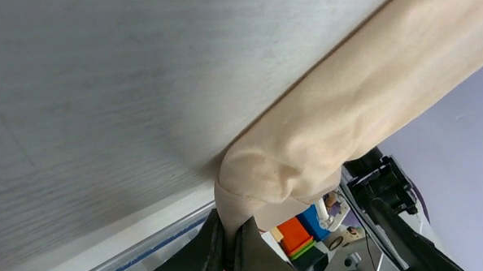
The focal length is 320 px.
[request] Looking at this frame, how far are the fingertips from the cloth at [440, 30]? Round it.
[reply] My estimate: 0.11 m.
